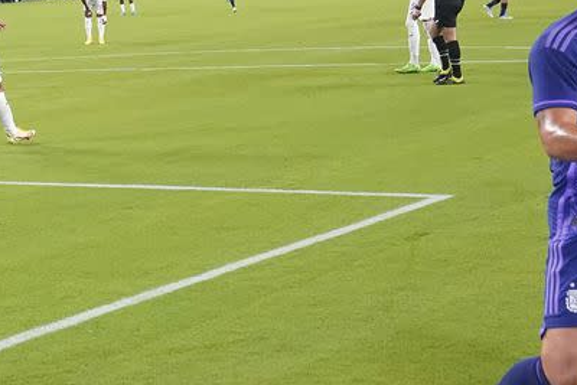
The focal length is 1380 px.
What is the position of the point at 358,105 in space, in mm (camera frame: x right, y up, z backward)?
(917, 1135, -18109)

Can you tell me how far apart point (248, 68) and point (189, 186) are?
11163mm

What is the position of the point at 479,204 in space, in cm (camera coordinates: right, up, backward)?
(157, -10, -1133)

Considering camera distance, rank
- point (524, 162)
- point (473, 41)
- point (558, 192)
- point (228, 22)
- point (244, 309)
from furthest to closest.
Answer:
point (228, 22) > point (473, 41) > point (524, 162) > point (244, 309) > point (558, 192)

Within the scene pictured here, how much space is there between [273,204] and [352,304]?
11.6 ft

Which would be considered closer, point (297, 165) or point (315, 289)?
point (315, 289)

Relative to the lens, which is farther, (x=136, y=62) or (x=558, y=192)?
(x=136, y=62)

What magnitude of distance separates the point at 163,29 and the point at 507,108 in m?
20.0

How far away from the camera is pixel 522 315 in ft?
26.3

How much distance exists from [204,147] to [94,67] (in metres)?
11.5

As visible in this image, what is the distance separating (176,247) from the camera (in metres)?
10.3

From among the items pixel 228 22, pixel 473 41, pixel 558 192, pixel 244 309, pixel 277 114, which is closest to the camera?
pixel 558 192

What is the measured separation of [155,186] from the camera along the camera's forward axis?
1309 cm

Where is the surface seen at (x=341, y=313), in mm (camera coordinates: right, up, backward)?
(312, -717, -8189)

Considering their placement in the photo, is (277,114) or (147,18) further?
(147,18)

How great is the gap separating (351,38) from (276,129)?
12.5 m

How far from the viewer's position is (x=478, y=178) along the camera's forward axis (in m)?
12.5

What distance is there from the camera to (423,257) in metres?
9.58

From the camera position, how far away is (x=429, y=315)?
807cm

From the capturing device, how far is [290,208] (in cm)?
1157

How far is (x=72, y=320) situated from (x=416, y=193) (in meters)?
4.35

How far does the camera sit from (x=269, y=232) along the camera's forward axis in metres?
10.6

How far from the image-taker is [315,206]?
11.6 m
